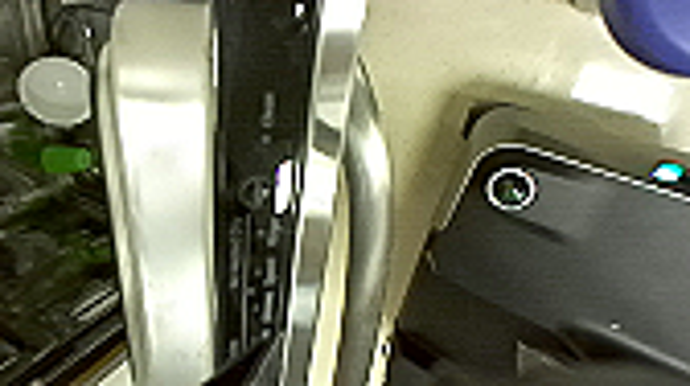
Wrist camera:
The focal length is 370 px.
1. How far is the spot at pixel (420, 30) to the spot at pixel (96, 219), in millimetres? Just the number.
862
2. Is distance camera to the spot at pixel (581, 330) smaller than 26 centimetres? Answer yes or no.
No
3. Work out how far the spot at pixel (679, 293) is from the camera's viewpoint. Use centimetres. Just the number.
41.7
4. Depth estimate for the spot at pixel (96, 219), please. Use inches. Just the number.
35.7
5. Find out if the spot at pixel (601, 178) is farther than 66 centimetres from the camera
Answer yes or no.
No
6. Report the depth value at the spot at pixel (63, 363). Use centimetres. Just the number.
60.8
